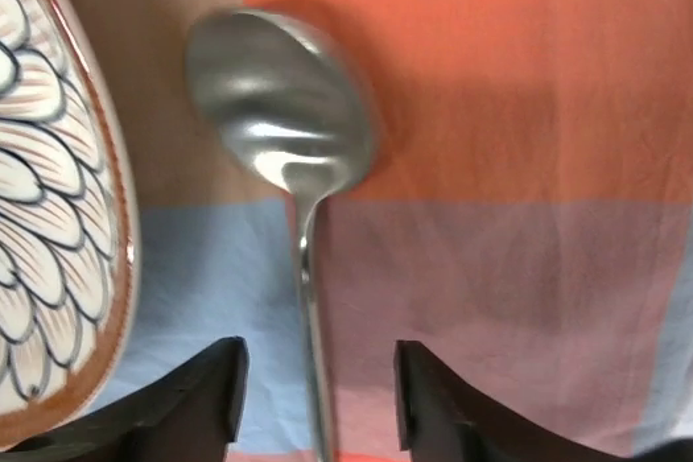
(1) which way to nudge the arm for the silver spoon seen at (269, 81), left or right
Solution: Easy: left.
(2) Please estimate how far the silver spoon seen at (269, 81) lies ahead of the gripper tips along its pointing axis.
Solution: Around 3.0 centimetres forward.
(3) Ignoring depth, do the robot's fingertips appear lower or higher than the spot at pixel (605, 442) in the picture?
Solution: The robot's fingertips are higher in the picture.
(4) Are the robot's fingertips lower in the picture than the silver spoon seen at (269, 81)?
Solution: Yes.
